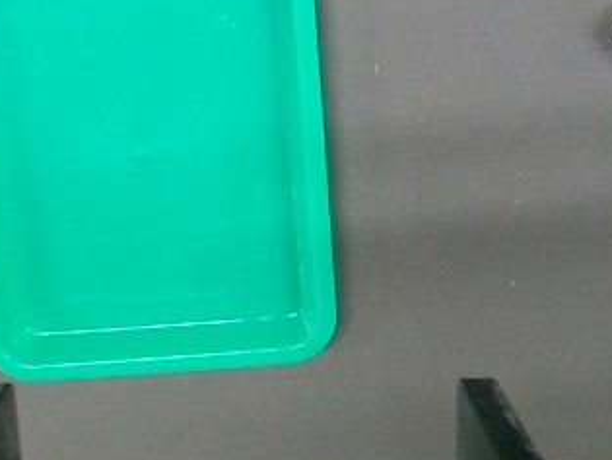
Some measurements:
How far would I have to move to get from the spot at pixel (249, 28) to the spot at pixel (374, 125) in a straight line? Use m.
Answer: Somewhere around 0.112 meters.
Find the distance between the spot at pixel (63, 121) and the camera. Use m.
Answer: The camera is 0.530 meters from the spot at pixel (63, 121).
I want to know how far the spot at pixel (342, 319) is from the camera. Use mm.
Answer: Around 592 millimeters.
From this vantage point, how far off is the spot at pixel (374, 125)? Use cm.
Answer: I'd say 53.9 centimeters.
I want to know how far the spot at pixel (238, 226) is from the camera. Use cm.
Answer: The depth is 56.2 centimeters.
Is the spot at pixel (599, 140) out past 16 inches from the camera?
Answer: Yep.
